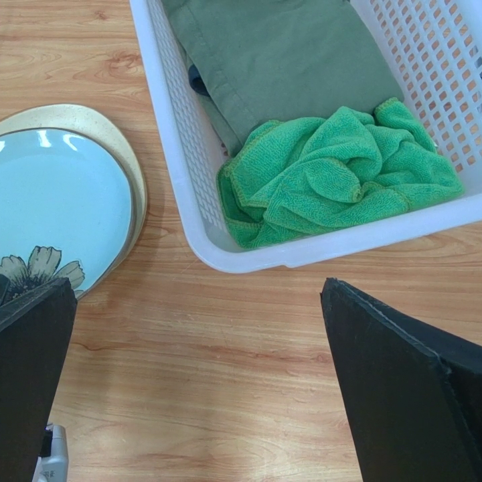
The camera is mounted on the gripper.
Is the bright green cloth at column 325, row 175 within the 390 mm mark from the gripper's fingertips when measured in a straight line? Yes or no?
Yes
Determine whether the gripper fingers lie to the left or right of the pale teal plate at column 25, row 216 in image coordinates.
Right
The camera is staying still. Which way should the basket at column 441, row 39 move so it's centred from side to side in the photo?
Left
